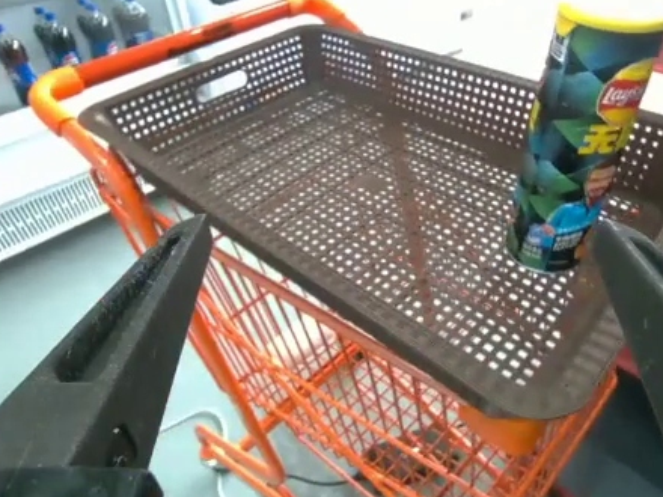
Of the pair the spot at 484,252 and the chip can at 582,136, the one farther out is the spot at 484,252.
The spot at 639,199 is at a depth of 0.462 m.
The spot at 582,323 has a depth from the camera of 0.357 m.
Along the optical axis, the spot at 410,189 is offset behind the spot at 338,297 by 0.190 m.
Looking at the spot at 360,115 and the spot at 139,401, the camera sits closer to the spot at 139,401.
